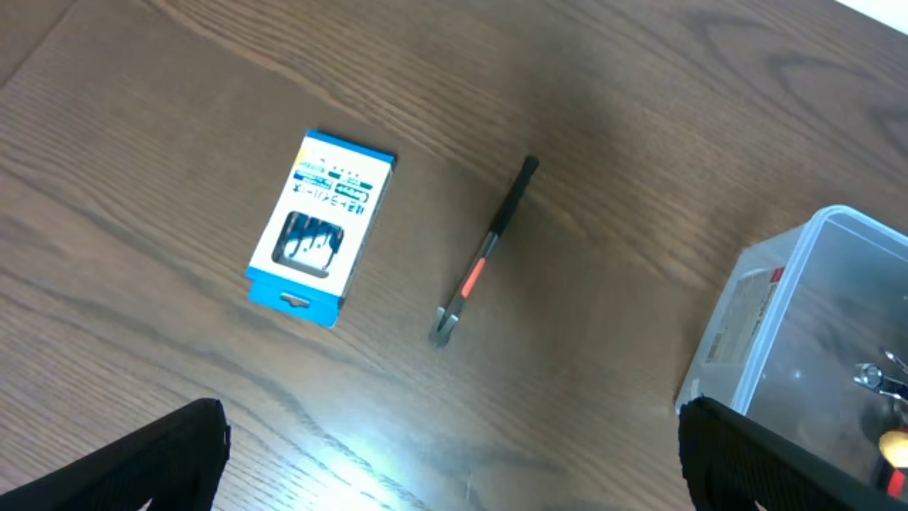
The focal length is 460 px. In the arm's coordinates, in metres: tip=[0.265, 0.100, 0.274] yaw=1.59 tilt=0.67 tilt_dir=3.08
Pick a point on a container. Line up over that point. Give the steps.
Container: at (809, 320)
Going straight down, the gripper lands at: (430, 371)
Offset right in the image ≈ 0.331 m
Offset up in the image ≈ 0.047 m
Image right, in the arm's axes = (cos(yaw), sin(yaw)) = (cos(1.59), sin(1.59)) = (-0.019, 1.000)
Image up, in the arm's axes = (-sin(yaw), cos(yaw)) = (-1.000, -0.019)
Move = offset right × image right + offset up × image up = 0.331 × (-0.019, 1.000) + 0.047 × (-1.000, -0.019) = (-0.053, 0.330) m
Target = tip + move = (0.265, 0.100) + (-0.053, 0.330) = (0.212, 0.430) m
Distance to move = √((-0.053)² + 0.330²) = 0.334 m
Lined up to begin with (within 0.02 m)? 0.334 ≥ 0.02, so no
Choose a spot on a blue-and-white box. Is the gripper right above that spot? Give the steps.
Blue-and-white box: at (309, 246)
Going straight down, the gripper lands at: (430, 371)
Offset right in the image ≈ -0.100 m
Offset up in the image ≈ 0.098 m
Image right, in the arm's axes = (cos(yaw), sin(yaw)) = (cos(1.59), sin(1.59)) = (-0.019, 1.000)
Image up, in the arm's axes = (-sin(yaw), cos(yaw)) = (-1.000, -0.019)
Move = offset right × image right + offset up × image up = -0.100 × (-0.019, 1.000) + 0.098 × (-1.000, -0.019) = (-0.096, -0.102) m
Target = tip + move = (0.265, 0.100) + (-0.096, -0.102) = (0.169, -0.002) m
Distance to move = √((-0.096)² + (-0.102)²) = 0.140 m
Lined up (within 0.02 m)? 0.140 ≥ 0.02, so no
